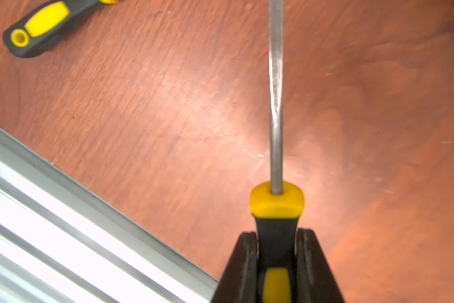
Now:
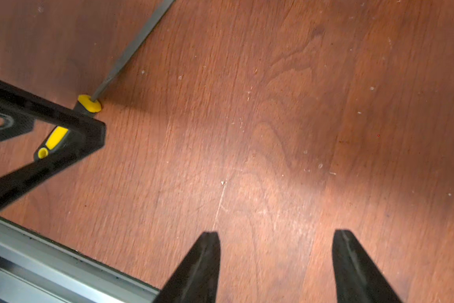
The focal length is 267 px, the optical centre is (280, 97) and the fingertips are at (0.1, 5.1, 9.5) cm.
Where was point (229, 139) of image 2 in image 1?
[286, 111]
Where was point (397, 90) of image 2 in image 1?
out of view
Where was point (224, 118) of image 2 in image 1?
[289, 84]
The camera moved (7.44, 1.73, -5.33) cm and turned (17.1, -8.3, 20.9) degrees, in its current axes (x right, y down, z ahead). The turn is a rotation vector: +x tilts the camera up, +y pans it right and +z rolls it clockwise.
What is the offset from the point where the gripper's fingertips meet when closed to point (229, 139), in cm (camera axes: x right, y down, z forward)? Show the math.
In image 1: (286, 111)
Lens distortion: small
Corrected for the turn = (286, 111) rotated by (-17.1, 8.3, -20.9) degrees = (346, 183)
Shift in x = 346 - 229 = 117 px
Pixels from centre = 346 - 280 = 66 px
Depth = (focal length * move right - pixels from centre * move ahead) / shift = (267 * 7.44 - 66 * (-5.33)) / 117 = (1986.48 - (-351.78)) / 117 = 2338.26 / 117 = 20.0 cm
Right of the camera ≈ -3.8 cm
Down from the camera ≈ 2.9 cm
Offset = (right, down, depth) - fingertips = (-3.8, 2.9, 20.0) - (0.1, 5.1, 9.5) = (-3.9, -2.2, 10.5) cm
Between the fingers? no
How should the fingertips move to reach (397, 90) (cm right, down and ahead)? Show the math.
In image 1: out of view, so can't triangulate
Depth ≈ 18.4 cm
Right of the camera = (x - centre x) * depth / focal length = (397 - 280) * 18.4 / 267 = 8.1 cm
Down from the camera = (y - centre y) * depth / focal length = (90 - 97) * 18.4 / 267 = -0.5 cm
Offset = (right, down, depth) - fingertips = (8.1, -0.5, 18.4) - (0.1, 5.1, 9.5) = (8.0, -5.6, 8.9) cm
Between the fingers? no
